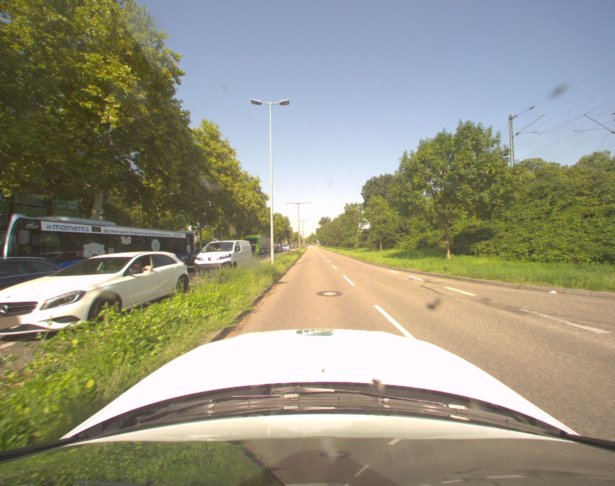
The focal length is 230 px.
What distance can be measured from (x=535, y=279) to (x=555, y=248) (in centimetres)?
509

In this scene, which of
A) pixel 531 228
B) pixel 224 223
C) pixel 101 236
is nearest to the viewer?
pixel 101 236

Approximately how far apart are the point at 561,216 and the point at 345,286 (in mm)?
14162

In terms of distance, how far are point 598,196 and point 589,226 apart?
347cm

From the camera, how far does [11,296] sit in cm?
397

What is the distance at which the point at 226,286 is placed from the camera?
6.28m

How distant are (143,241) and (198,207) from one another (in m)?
13.1

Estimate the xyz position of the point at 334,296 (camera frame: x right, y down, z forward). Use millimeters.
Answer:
(707, 1669, 7023)

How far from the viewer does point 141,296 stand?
5467 mm

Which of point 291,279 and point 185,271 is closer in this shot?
point 185,271

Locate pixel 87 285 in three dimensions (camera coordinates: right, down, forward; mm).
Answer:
(-4272, 816, 4378)

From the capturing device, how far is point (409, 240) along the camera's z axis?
28467 mm

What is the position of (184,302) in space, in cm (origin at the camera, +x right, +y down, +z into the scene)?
(-248, 116, 447)

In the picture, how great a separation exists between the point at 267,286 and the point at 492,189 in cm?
1375

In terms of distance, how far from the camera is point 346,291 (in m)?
7.82

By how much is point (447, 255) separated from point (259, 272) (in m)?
12.5

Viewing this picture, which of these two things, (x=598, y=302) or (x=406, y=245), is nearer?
(x=598, y=302)

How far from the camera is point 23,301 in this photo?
379cm

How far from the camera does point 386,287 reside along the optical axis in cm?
861

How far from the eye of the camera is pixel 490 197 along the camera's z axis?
12.1 metres

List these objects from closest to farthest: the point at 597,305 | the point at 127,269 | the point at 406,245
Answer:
the point at 127,269, the point at 597,305, the point at 406,245

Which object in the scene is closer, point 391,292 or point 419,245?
point 391,292

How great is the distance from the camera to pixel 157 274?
6153mm
